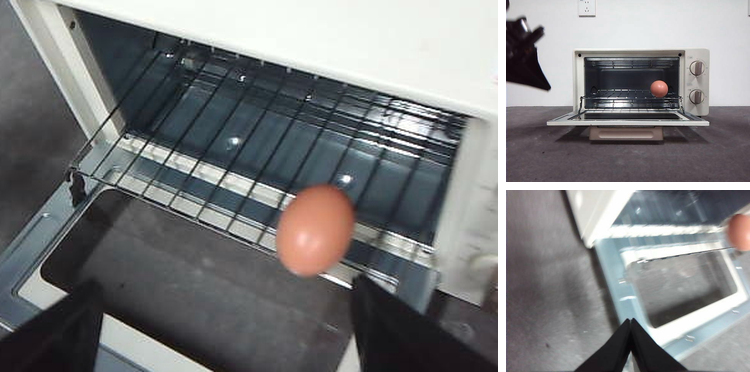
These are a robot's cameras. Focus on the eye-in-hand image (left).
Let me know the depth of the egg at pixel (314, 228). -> approx. 13.8 inches
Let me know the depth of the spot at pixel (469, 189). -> approx. 11.6 inches
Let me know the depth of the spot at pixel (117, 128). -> approx. 17.6 inches
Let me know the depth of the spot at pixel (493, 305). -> approx. 13.0 inches
